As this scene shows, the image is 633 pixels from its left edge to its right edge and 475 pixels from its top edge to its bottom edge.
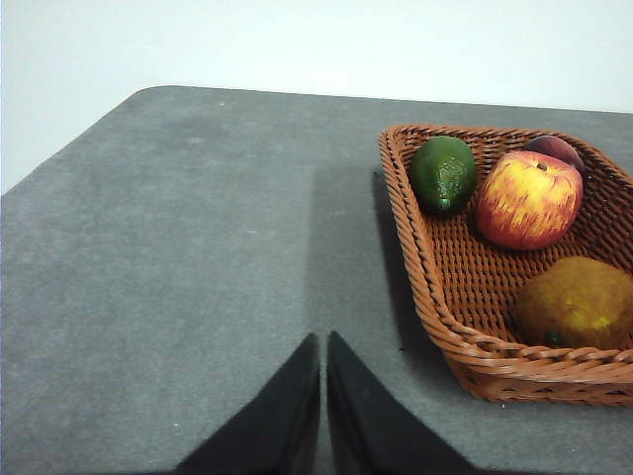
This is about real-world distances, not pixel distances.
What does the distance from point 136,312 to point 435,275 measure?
0.608ft

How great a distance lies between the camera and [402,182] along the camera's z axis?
0.332m

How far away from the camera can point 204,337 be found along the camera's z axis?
0.271 metres

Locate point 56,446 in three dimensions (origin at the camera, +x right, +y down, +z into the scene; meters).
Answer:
(-0.124, 0.097, 0.209)

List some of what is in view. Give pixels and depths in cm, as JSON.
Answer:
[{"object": "avocado", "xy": [444, 174], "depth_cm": 35.8}, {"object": "basket", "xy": [435, 288], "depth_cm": 22.8}, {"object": "brown fruit", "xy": [577, 303], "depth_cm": 24.0}, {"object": "apple", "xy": [530, 197], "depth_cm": 31.1}]

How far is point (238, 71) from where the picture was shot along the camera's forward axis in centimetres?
67.3

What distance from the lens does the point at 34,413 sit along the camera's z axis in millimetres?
223

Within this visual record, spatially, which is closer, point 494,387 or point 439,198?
point 494,387

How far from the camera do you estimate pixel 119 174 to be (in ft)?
1.431

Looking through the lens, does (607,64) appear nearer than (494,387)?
No

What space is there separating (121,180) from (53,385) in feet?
0.776

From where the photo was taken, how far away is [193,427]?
22.2 cm

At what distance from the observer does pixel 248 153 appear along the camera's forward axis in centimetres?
49.9

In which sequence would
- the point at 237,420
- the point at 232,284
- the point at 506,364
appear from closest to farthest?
the point at 237,420, the point at 506,364, the point at 232,284

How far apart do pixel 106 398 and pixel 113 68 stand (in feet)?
1.916

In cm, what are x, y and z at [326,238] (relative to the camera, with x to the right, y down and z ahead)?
(0.2, 0.1, 36.8)

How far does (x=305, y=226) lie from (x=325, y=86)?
0.379 meters

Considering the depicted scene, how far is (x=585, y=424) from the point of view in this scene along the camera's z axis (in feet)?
0.783
